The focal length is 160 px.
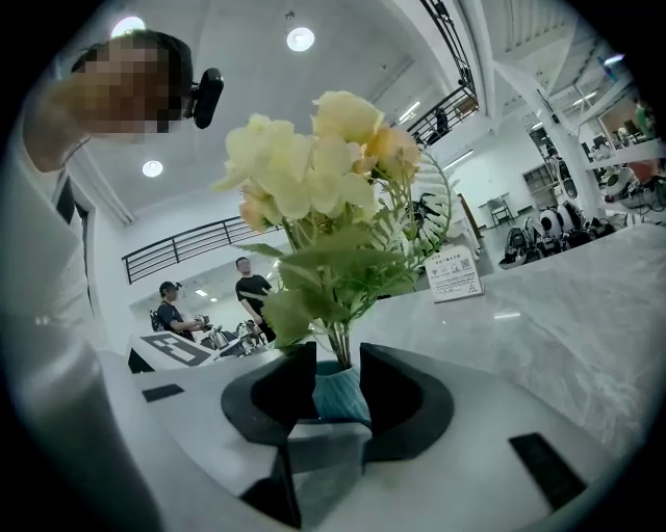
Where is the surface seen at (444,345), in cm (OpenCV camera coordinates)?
(17.7, 12.7, 21.2)

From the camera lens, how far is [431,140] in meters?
3.328

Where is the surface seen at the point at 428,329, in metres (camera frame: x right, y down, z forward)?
(0.184, 0.125, 0.278)

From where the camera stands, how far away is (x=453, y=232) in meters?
2.294

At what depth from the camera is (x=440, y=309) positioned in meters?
0.319

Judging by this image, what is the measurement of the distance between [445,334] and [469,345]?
0.057m

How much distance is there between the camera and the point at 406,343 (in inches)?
10.85

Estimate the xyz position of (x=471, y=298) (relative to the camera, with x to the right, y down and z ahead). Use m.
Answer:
(0.297, 0.068, 0.278)

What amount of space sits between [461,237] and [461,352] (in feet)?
9.779

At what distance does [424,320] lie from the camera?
1.042 feet

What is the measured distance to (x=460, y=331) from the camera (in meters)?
0.217

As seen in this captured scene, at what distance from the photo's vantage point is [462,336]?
0.206 meters

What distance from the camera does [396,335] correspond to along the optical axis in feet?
1.053

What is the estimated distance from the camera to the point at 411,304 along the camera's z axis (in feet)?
1.394

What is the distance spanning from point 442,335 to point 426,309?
0.409 feet
